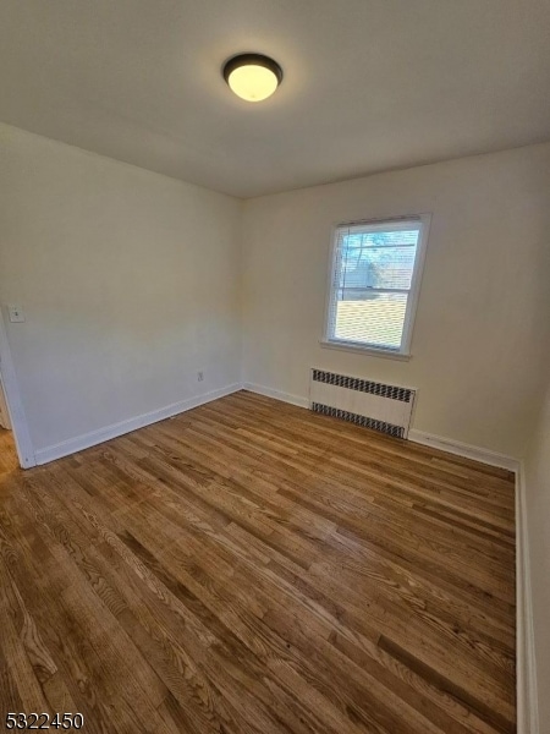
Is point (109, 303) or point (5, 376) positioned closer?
point (5, 376)

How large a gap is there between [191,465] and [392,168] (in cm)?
312

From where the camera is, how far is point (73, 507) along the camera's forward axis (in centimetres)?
197

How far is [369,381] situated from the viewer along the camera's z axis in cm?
309

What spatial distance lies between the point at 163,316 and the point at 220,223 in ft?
4.46

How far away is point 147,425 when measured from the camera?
10.3ft

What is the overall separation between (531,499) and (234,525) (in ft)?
6.11

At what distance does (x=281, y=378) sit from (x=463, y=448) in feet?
6.92

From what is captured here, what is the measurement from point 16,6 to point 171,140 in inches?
42.9

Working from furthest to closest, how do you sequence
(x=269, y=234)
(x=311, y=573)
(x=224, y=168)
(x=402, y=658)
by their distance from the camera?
1. (x=269, y=234)
2. (x=224, y=168)
3. (x=311, y=573)
4. (x=402, y=658)

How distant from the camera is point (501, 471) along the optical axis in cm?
247

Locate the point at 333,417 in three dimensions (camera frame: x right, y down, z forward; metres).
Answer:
(0.68, 0.59, 3.41)

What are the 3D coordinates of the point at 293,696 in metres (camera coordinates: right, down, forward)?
(0.07, 1.22, 1.08)

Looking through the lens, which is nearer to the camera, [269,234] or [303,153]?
[303,153]

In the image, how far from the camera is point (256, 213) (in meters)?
3.65

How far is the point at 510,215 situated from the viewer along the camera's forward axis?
2229 millimetres

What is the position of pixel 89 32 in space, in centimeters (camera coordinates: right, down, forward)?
(-79, -143, 125)

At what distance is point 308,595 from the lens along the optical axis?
1444 millimetres

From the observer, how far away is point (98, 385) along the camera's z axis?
2725 mm

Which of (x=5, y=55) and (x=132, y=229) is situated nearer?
(x=5, y=55)

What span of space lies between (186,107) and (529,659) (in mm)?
3159

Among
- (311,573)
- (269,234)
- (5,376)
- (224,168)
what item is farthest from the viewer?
(269,234)

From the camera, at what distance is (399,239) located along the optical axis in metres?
2.74
